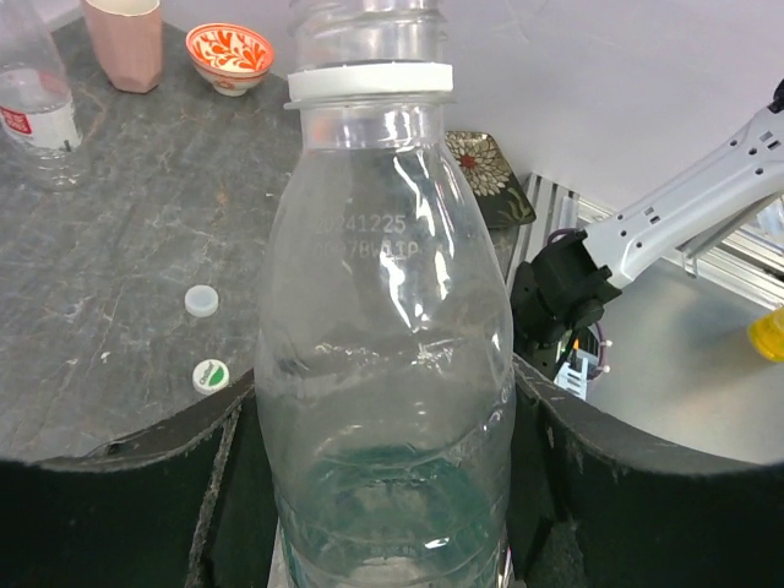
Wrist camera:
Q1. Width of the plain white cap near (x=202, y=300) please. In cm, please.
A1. 3.3 cm

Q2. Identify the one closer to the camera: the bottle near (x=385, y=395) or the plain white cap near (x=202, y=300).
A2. the bottle

